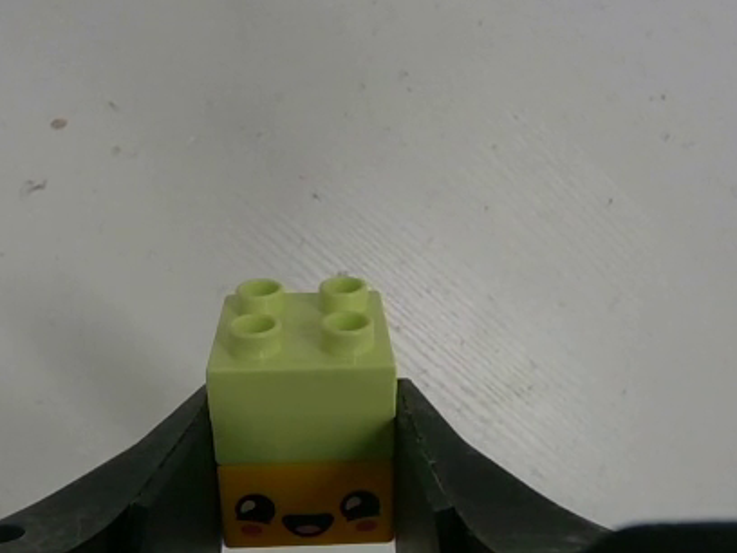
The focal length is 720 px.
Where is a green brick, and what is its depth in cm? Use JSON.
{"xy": [302, 367], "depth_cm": 11.9}
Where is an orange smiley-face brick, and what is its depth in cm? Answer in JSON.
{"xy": [279, 503], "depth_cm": 12.9}
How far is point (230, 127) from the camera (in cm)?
29.6
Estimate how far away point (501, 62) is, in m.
0.321
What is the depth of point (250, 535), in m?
0.131
